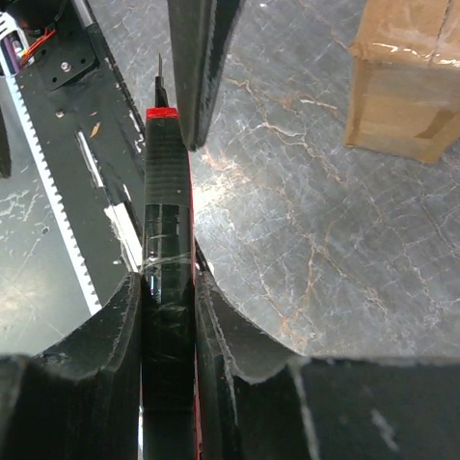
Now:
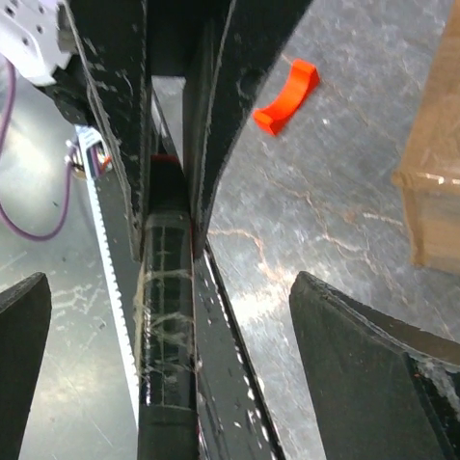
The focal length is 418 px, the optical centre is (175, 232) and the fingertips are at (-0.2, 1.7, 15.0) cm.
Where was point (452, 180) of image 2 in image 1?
[404, 49]
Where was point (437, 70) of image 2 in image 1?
out of view
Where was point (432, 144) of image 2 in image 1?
[387, 13]
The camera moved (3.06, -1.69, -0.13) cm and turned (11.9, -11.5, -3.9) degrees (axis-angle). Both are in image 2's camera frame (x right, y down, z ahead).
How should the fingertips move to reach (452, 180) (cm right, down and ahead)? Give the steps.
Match in image 1: (404, 49)
Lens distortion: small
Without the rotation = (404, 49) rotated by (-11.9, 11.5, 3.9) degrees = (518, 147)
Disparity in x = 518 - 452 = 66 px
Pixels from centre = 518 - 175 = 343 px
Depth = (focal length * move right - pixels from centre * move ahead) / disparity = (418 * 3.06 - 343 * (-0.13)) / 66 = (1279.08 - (-44.59)) / 66 = 1323.67 / 66 = 20.1 cm
Right of the camera = (x - centre x) * depth / focal length = (452 - 175) * 20.1 / 418 = 13.3 cm
Down from the camera = (y - centre y) * depth / focal length = (180 - 232) * 20.1 / 418 = -2.5 cm
Offset = (right, down, depth) - fingertips = (13.3, -2.5, 20.1) - (-0.2, 1.7, 15.0) = (13.5, -4.2, 5.1) cm
If I closed now, would that point be between the fingertips? no
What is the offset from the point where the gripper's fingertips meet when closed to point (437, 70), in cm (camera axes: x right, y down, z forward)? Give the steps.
Match in image 1: out of view, so can't triangulate
Depth: about 21.9 cm
Right of the camera: about 13.9 cm
Down from the camera: about -8.6 cm
Offset = (right, down, depth) - fingertips = (13.9, -8.6, 21.9) - (-0.2, 1.7, 15.0) = (14.1, -10.3, 6.9) cm
If I closed now, would that point be between the fingertips? no
